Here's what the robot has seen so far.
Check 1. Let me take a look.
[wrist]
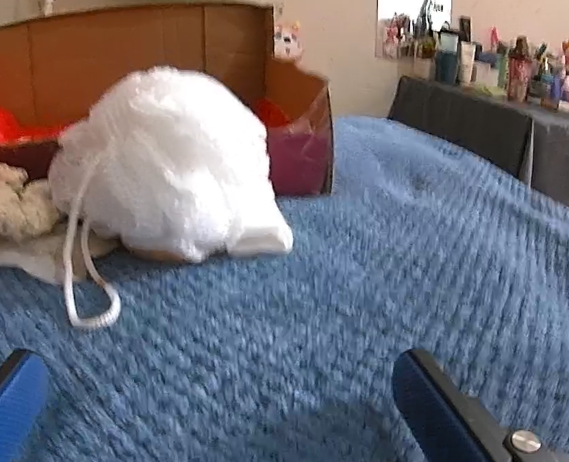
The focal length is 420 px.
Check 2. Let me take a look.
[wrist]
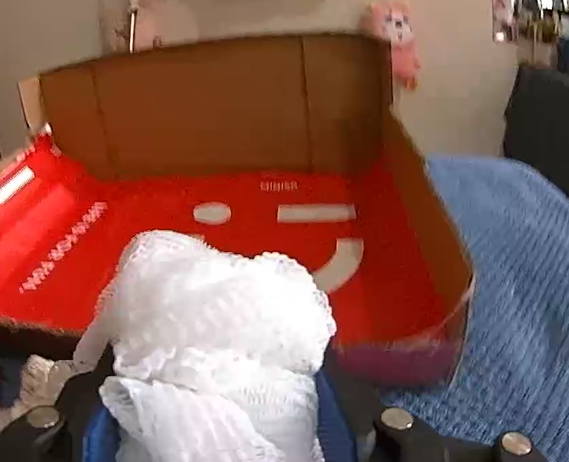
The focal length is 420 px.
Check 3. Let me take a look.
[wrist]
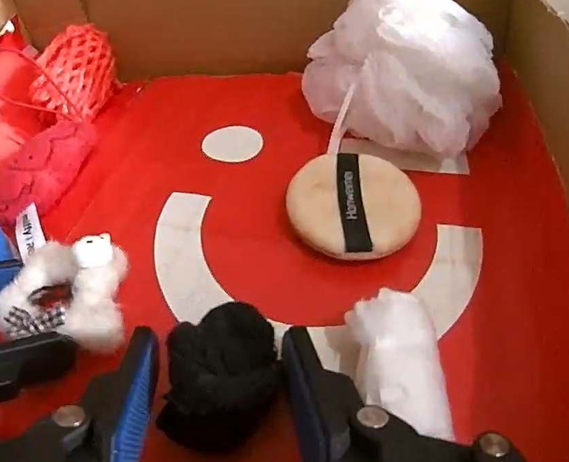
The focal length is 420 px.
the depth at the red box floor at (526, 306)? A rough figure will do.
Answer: 0.13m
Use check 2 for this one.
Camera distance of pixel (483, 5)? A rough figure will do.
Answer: 1.00m
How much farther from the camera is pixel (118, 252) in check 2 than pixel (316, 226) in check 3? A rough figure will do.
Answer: 0.15m
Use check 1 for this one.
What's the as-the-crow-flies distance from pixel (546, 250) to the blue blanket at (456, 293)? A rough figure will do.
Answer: 0.09m
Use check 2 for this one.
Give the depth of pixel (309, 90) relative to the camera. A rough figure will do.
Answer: 0.36m
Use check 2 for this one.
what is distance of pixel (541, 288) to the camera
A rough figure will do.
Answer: 0.25m
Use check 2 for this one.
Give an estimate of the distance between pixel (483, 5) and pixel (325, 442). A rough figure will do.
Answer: 1.29m
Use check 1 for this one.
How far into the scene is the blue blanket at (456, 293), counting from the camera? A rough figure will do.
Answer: 0.17m
